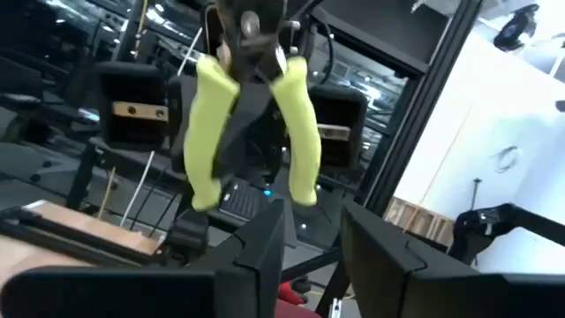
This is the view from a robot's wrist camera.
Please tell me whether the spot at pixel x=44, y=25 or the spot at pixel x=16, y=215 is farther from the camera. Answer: The spot at pixel x=44, y=25
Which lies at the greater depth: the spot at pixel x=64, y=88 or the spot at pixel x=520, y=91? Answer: The spot at pixel x=520, y=91
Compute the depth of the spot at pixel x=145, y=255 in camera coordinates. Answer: 0.69 m
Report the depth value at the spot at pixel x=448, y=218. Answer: 3.44 m
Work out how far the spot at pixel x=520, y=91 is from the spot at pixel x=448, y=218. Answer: 1.60 m
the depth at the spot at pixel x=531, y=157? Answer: 3.15 m
